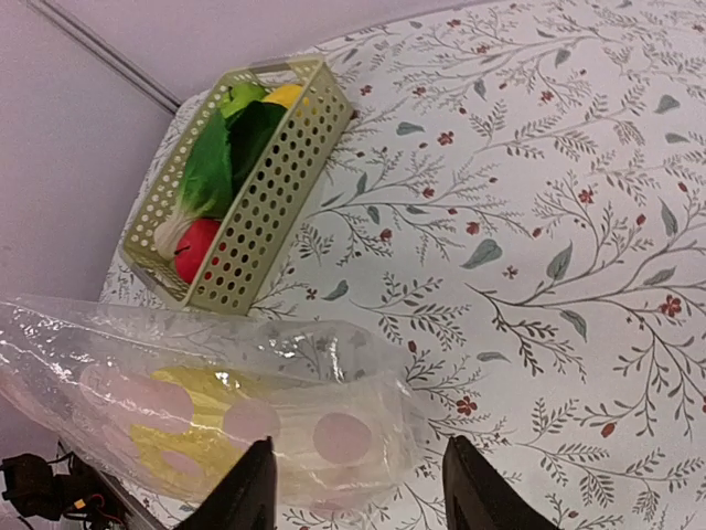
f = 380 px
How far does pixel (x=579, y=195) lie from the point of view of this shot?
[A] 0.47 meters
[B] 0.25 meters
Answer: [B]
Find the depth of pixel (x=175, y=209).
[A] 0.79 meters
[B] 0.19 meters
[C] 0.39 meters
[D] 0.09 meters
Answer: [C]
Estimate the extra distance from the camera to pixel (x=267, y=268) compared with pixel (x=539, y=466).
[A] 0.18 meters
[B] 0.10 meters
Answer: [A]
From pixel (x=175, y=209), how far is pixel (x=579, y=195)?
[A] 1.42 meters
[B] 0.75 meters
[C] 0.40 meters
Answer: [C]
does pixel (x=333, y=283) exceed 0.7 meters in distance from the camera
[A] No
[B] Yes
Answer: [A]
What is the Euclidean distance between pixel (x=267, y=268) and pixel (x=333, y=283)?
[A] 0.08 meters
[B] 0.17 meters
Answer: [A]
